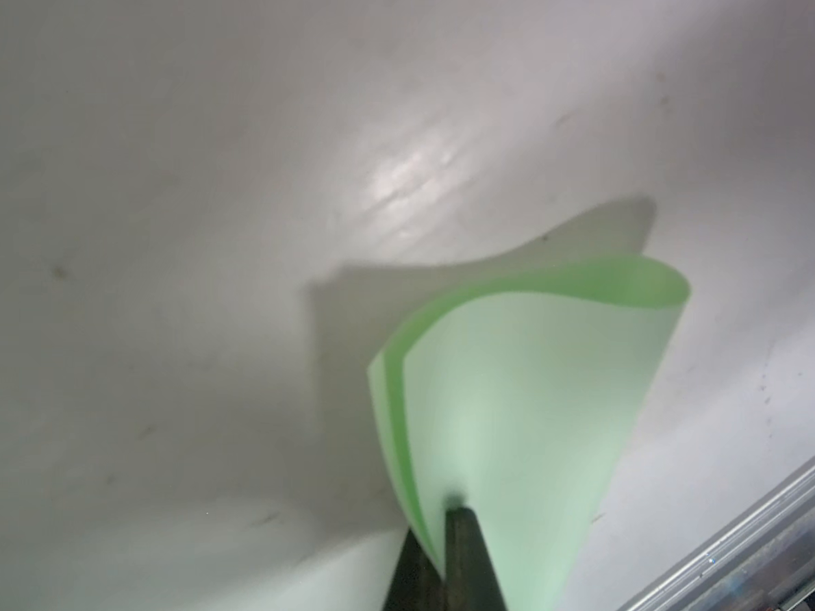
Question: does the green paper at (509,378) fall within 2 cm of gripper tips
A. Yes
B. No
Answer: B. No

